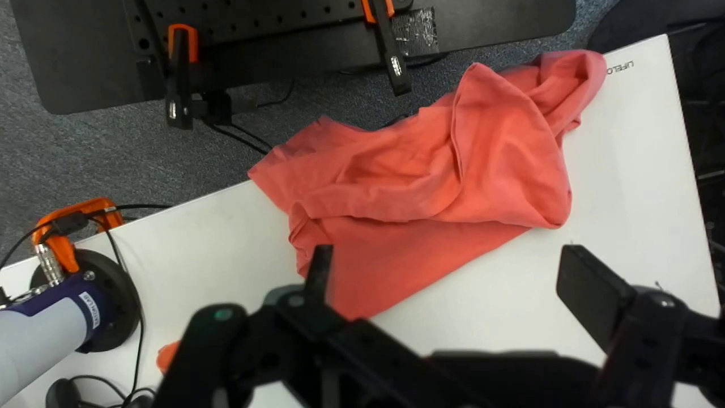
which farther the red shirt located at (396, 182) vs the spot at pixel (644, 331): The red shirt located at (396, 182).
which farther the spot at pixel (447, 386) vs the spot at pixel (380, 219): The spot at pixel (380, 219).
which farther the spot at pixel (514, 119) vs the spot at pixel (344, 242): The spot at pixel (344, 242).
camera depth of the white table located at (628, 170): 19 inches.
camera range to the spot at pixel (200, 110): 19 inches.
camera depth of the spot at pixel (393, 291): 22 inches.
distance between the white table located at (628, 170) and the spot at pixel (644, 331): 19 inches.
